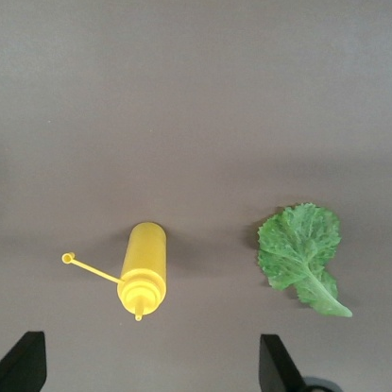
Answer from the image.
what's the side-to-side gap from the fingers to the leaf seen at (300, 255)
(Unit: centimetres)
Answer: right: 17 cm
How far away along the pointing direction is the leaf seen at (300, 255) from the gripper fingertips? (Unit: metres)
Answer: 0.30 m
